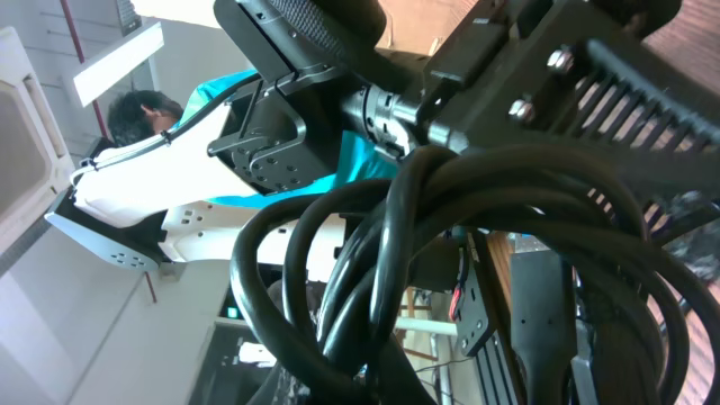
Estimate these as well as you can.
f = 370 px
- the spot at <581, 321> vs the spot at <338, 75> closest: The spot at <581, 321>.
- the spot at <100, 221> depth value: 345 mm.
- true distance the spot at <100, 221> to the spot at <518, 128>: 375 mm.
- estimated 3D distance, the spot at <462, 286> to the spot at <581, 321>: 320 mm.
